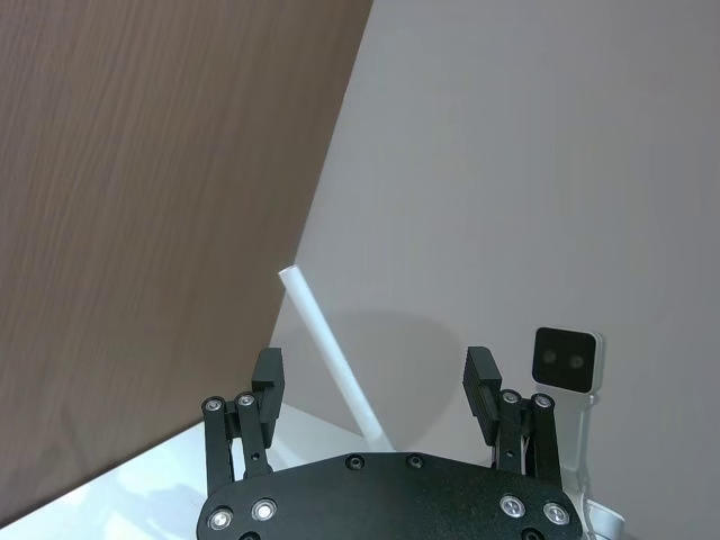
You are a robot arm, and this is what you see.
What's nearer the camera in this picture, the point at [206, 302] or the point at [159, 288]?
the point at [159, 288]

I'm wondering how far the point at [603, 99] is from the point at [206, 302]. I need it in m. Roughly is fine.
0.64 m

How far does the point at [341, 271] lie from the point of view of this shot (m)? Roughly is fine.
0.77 m

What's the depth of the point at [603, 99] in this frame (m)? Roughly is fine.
0.65 m

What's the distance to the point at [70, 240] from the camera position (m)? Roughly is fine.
0.36 m

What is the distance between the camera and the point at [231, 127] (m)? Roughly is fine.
0.50 m

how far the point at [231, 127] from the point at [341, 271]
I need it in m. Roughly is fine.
0.34 m

